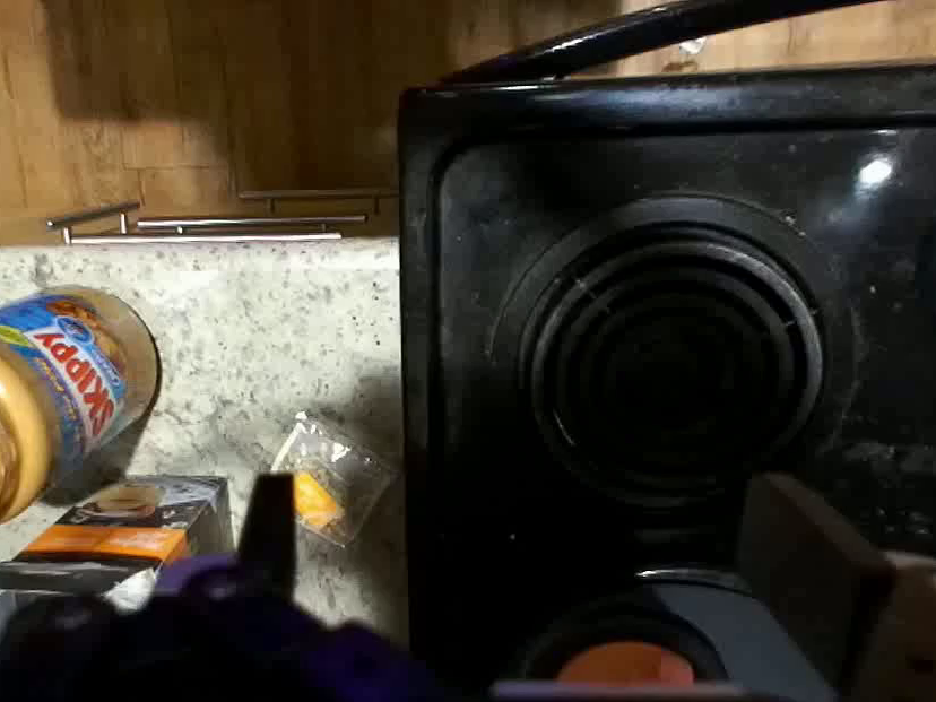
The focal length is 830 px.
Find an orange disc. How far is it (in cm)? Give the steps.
Location: (624, 664)
Endpoints: (564, 665), (688, 663)
Span in the image = √((688 − 564)² + (665 − 663)²) = 124 px
Real span ≈ 4.8 cm
Depth = focal length × real span / span in the image = 830 × 4.8 / 124 = 32.1 cm
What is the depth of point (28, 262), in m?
0.538
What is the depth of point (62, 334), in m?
0.448
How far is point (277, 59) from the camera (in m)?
1.320
